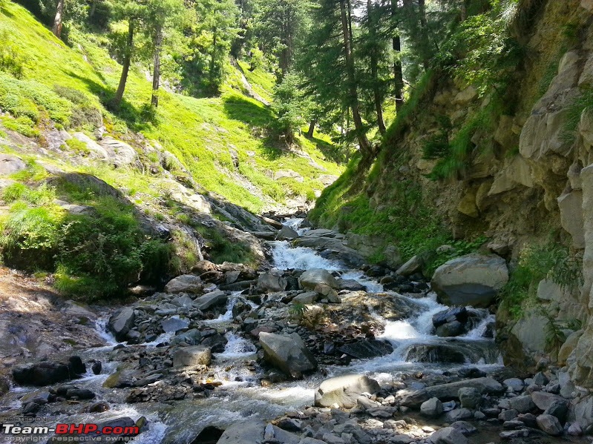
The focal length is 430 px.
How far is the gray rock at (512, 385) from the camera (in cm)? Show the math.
Endpoints: (503, 383), (523, 383)
Real size ≈ 31.4 cm
Size in the image = 523 - 503 = 20 px
Distance = focal length × real size / size in the image = 430 × 31.4 / 20 = 675.1 cm
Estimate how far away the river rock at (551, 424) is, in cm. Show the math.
Endpoints: (536, 417), (563, 431)
Real size ≈ 36.8 cm
Size in the image = √((563 - 536)² + (431 - 417)²) = 30 px
Distance = focal length × real size / size in the image = 430 × 36.8 / 30 = 527.5 cm
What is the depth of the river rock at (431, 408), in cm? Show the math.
Endpoints: (419, 408), (443, 408)
Real size ≈ 32.7 cm
Size in the image = 443 - 419 = 24 px
Distance = focal length × real size / size in the image = 430 × 32.7 / 24 = 585.9 cm
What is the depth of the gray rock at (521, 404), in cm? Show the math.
Endpoints: (508, 404), (534, 404)
Real size ≈ 35.4 cm
Size in the image = 534 - 508 = 26 px
Distance = focal length × real size / size in the image = 430 × 35.4 / 26 = 585.5 cm
